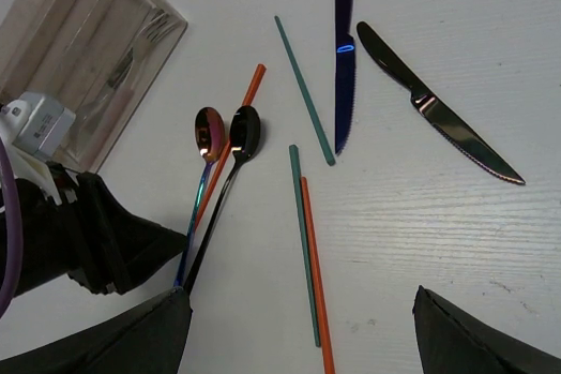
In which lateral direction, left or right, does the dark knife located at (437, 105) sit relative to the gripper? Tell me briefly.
The dark knife located at (437, 105)? right.
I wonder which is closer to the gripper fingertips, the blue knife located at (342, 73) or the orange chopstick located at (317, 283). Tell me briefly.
Looks like the orange chopstick.
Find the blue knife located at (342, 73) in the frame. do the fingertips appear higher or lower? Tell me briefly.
The fingertips are lower in the frame.
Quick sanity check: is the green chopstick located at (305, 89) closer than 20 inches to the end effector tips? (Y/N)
Y
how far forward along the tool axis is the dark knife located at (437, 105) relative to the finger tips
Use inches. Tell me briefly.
9.0 inches in the pointing direction.
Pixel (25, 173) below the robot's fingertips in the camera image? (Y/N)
N.
